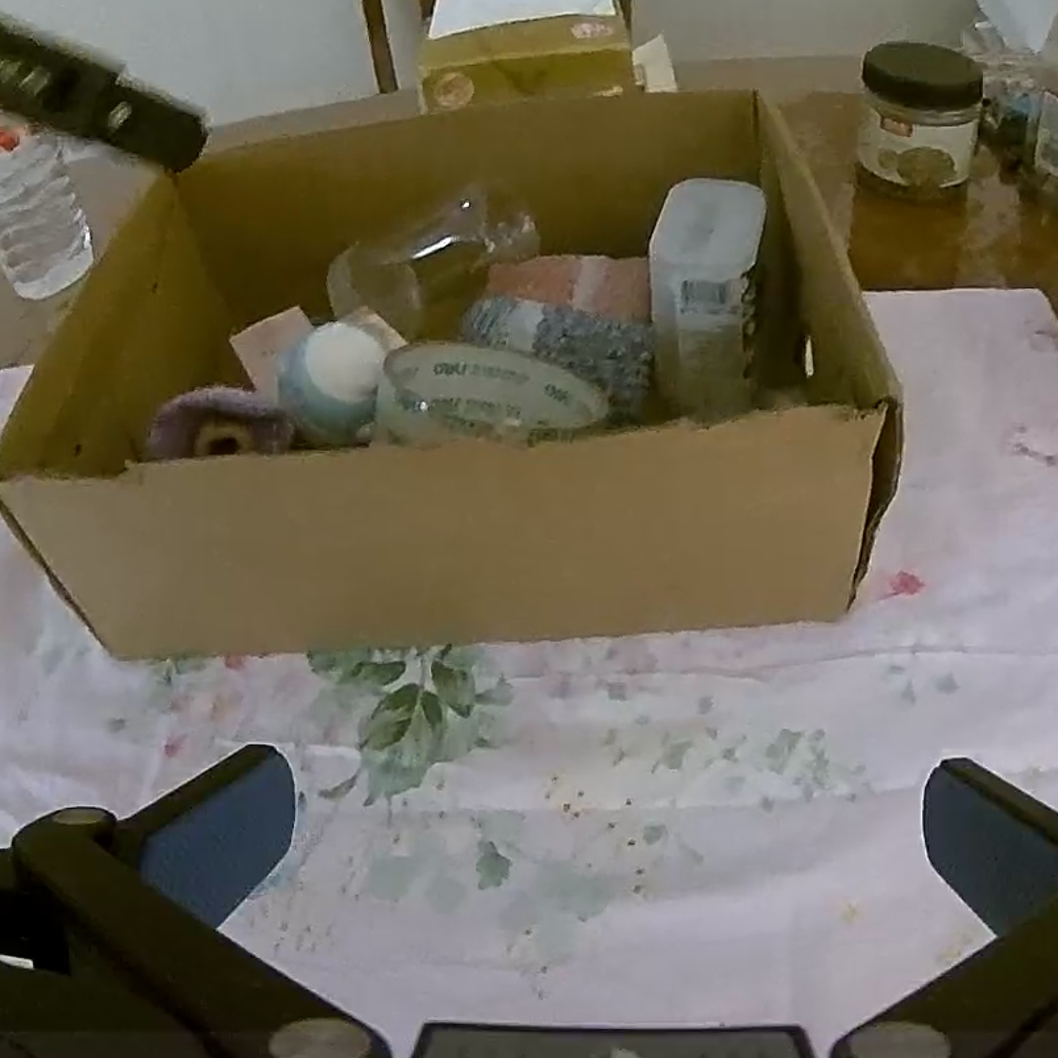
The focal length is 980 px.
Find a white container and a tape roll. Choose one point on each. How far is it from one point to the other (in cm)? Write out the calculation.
White container: at (706, 290), depth ≈ 36.9 cm
Tape roll: at (489, 402), depth ≈ 32.9 cm
Gap across the image ≈ 9.2 cm
Depth gap = 36.9 − 32.9 = 4.0 cm
Straight-line distance = √(gap across the image² + depth gap²) = √(9.2² + 4.0²) = 10.0 cm
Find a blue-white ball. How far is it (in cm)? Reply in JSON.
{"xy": [337, 369], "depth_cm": 34.5}
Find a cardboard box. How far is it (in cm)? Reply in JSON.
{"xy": [489, 540], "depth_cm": 30.1}
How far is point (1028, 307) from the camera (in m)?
0.459
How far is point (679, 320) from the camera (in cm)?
38.1
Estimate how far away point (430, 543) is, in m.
0.299
